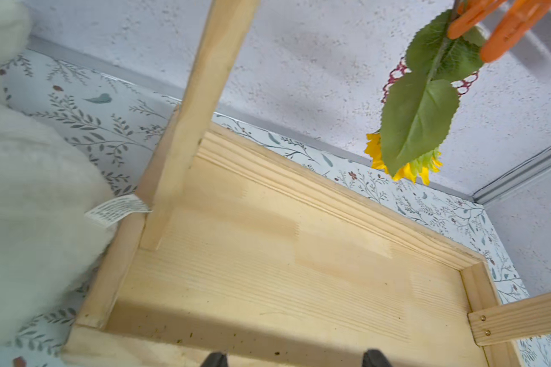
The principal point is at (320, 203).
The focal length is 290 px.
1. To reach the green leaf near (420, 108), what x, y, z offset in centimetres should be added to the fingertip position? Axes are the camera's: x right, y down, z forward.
9.5, -12.3, 13.5
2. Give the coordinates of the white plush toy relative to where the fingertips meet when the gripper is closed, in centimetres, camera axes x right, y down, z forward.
-14.8, -5.8, 4.7
